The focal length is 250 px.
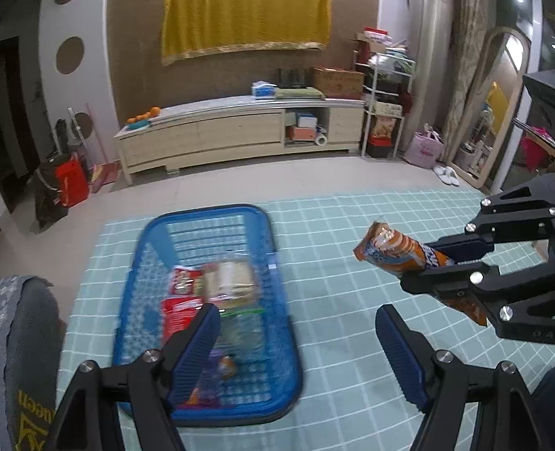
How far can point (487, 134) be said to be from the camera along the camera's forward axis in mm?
1794

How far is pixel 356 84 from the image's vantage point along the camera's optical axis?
1.453m

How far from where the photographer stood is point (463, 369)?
0.054 m

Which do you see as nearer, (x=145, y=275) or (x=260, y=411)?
(x=260, y=411)

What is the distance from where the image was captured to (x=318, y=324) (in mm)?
333

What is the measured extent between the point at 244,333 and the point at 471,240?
25.3 centimetres

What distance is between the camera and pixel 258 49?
136.3 cm

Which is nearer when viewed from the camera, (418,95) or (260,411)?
(260,411)

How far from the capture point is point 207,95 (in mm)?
1582

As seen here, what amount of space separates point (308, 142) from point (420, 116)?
910mm

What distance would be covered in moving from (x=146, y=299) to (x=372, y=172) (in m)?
1.580

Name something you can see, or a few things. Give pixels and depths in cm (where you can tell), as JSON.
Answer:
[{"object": "long cream cabinet", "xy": [228, 135], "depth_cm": 148.3}, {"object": "yellow cloth", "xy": [244, 15]}, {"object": "red packet", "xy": [180, 312], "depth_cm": 29.4}]

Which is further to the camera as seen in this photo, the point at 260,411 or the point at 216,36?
the point at 216,36

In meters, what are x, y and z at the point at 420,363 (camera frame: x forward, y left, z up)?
(0.064, -0.048, -0.046)

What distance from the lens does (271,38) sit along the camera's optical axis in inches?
52.10

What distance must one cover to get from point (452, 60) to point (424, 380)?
7.219ft

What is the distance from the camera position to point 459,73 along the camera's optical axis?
1.231 metres

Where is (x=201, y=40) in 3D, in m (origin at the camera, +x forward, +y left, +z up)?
(1.230, 0.524, 1.227)
